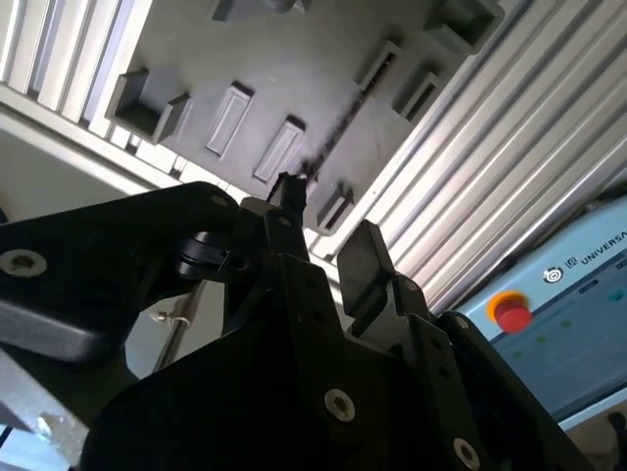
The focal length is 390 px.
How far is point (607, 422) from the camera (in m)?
1.749
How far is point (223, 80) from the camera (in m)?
0.288
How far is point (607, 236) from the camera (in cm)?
32.3
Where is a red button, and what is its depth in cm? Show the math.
Location: (512, 314)
Edge pixels: (497, 323), (527, 308)
Size in the image = √((527 - 497)² + (323 - 308)²) = 34 px
Physical size ≈ 2.8 cm
Distance = focal length × physical size / size in the image = 390 × 2.8 / 34 = 32.1 cm
